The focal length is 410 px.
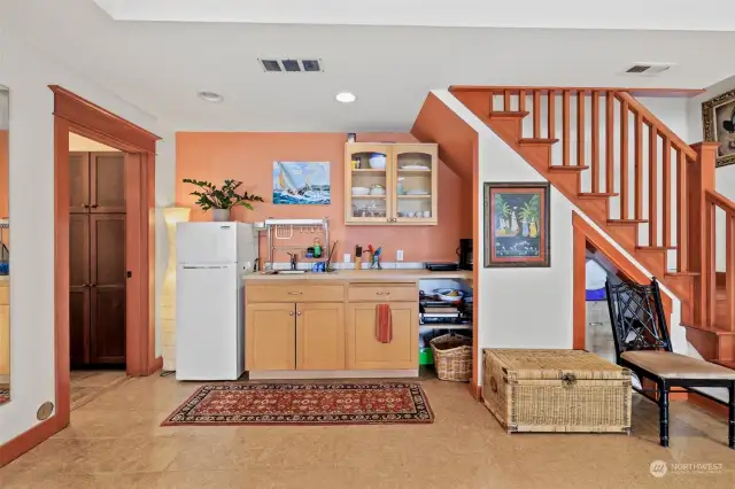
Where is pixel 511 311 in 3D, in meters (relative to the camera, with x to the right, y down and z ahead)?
(1.12, 0.52, 3.17)

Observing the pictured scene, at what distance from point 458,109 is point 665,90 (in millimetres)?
1587

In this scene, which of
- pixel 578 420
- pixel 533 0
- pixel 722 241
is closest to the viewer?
pixel 533 0

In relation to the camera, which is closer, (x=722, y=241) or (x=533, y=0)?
(x=533, y=0)

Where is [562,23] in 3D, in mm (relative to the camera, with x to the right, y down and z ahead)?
(1057, -1200, 2219)

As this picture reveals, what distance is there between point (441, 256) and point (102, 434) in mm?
3176

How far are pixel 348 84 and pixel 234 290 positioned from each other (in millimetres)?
1952

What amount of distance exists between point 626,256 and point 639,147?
84 cm

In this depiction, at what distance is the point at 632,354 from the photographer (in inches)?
109

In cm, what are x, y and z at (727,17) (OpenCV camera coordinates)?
(198, -125, 224)

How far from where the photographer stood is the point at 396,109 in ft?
11.7

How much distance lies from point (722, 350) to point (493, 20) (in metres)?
2.69

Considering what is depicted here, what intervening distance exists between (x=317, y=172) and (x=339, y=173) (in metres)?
0.23

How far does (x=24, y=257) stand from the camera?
244 cm

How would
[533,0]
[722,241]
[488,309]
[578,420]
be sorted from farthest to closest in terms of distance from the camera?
[722,241]
[488,309]
[578,420]
[533,0]

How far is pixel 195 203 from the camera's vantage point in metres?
4.27

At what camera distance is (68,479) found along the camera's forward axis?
2150 mm

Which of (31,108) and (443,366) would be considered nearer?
(31,108)

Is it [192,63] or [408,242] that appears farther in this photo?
[408,242]

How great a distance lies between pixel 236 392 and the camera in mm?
3328

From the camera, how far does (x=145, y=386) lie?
3.52 metres

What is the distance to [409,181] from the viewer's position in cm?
404

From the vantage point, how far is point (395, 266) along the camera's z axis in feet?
13.9
